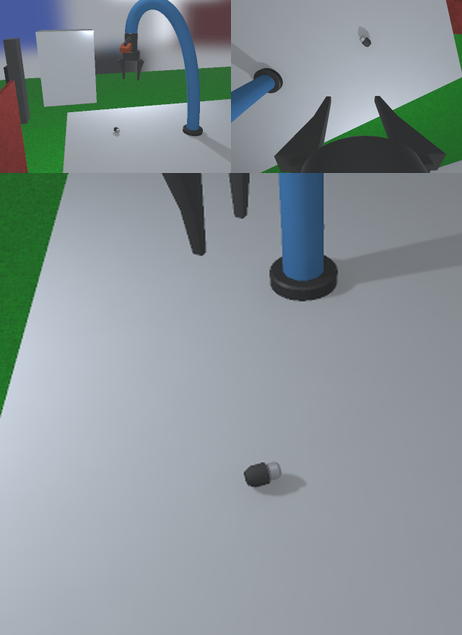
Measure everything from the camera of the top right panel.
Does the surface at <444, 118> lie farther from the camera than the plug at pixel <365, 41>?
Yep.
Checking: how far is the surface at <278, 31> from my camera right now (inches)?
It's 14.0 in away.
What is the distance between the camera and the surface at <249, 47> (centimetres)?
About 37.4 cm.
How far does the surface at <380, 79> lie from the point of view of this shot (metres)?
Estimated at 0.425 m.
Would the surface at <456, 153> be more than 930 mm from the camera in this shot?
Yep.
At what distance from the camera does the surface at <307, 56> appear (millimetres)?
Depth: 387 mm.
